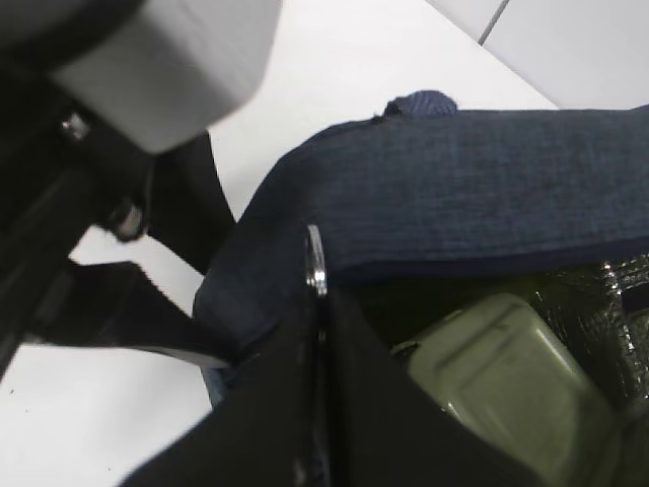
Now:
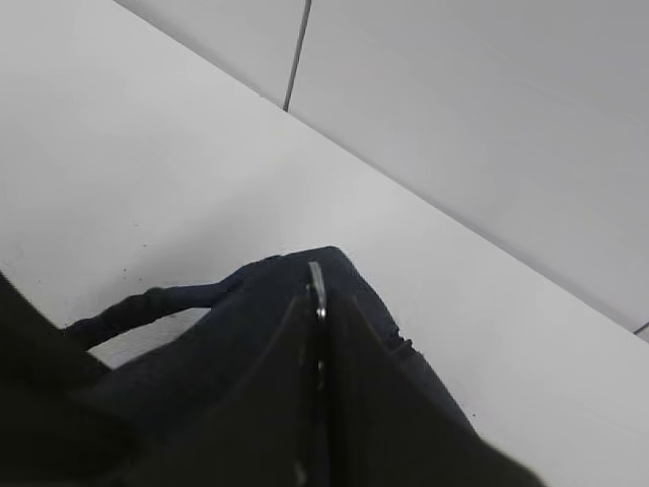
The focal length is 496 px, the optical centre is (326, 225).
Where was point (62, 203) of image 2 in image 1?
[280, 97]
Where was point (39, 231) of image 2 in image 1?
[262, 119]
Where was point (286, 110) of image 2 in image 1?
[481, 44]
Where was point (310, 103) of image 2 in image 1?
[514, 38]
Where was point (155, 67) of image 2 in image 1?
out of view
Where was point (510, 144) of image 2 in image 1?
out of view
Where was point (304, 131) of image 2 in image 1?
[499, 66]
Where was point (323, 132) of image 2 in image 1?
[519, 70]
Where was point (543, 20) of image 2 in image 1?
out of view
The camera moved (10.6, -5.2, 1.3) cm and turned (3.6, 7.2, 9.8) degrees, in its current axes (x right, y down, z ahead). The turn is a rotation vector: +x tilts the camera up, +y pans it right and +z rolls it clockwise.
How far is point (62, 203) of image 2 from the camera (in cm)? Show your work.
In image 1: (280, 97)
Lens distortion: small
With the camera's turn undone = (280, 97) rotated by (-3.6, -7.2, -9.8) degrees = (199, 142)
Shift in x = 199 - 62 = 137 px
Pixels from centre = 199 - 326 = -127 px
Depth = (focal length * move right - pixels from centre * move ahead) / shift = (496 * 10.6 - (-127) * 1.3) / 137 = (5257.6 - (-165.1)) / 137 = 5422.7 / 137 = 39.6 cm
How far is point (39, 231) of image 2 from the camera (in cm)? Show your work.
In image 1: (262, 119)
Lens distortion: small
With the camera's turn undone = (262, 119) rotated by (-3.6, -7.2, -9.8) degrees = (184, 167)
Shift in x = 184 - 39 = 145 px
Pixels from centre = 184 - 326 = -142 px
Depth = (focal length * move right - pixels from centre * move ahead) / shift = (496 * 10.6 - (-142) * 1.3) / 145 = (5257.6 - (-184.6)) / 145 = 5442.2 / 145 = 37.5 cm
